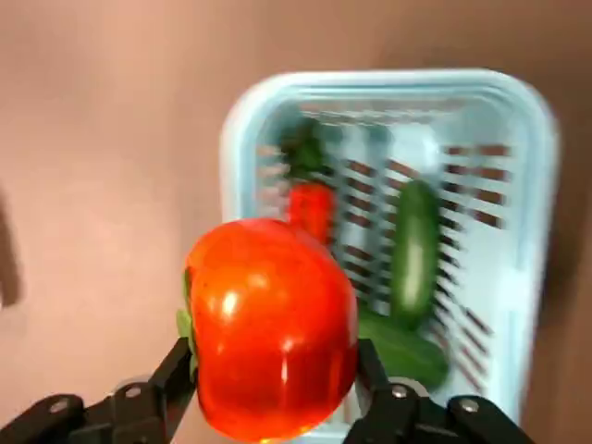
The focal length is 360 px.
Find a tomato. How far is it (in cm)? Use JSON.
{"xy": [274, 314], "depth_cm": 11.8}
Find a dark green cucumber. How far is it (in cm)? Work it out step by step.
Position in the image: (413, 265)
Opposite edges: (393, 253), (436, 255)
Apparent span = √((436 - 393)² + (255 - 253)²) = 43 px
Physical span ≈ 4.0 cm
Distance from the camera = focal length × physical span / apparent span = 360 × 4.0 / 43 = 33.5 cm
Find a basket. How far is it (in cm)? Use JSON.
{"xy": [474, 131], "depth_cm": 28.0}
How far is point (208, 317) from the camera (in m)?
0.120
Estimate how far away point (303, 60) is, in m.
0.352
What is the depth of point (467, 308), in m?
0.299
